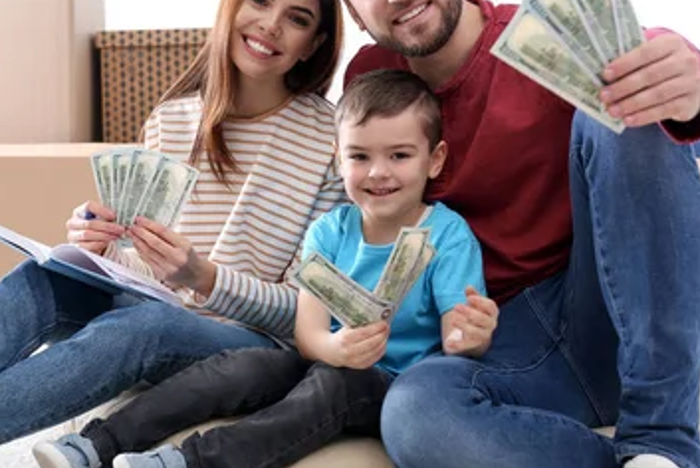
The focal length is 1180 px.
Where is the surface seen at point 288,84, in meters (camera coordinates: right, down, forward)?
(-0.10, -0.25, 1.97)

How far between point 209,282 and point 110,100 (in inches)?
64.4

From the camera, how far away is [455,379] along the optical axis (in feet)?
4.72

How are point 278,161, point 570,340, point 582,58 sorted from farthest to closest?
point 278,161 → point 570,340 → point 582,58

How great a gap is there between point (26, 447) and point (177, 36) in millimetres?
1583

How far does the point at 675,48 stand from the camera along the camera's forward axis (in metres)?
1.32

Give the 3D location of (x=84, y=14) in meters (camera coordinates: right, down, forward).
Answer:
(-0.74, -0.61, 3.23)

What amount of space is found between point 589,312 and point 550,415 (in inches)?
6.2

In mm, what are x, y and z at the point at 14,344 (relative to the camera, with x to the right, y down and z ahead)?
(-457, 151, 1587)

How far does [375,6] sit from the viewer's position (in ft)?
5.40

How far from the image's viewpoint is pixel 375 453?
61.3 inches

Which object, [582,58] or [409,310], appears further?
[409,310]

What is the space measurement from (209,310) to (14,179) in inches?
53.1

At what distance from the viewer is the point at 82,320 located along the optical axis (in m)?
1.71

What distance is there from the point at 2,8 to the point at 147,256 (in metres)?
1.73

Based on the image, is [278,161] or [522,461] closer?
[522,461]

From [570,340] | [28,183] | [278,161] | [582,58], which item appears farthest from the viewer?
[28,183]

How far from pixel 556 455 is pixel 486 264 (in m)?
0.32

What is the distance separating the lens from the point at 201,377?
5.23 ft

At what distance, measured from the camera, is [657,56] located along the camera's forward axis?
1.30 metres

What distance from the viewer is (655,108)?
1.30 metres

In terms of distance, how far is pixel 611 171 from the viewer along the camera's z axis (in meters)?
1.38

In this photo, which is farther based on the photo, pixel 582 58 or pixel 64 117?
pixel 64 117
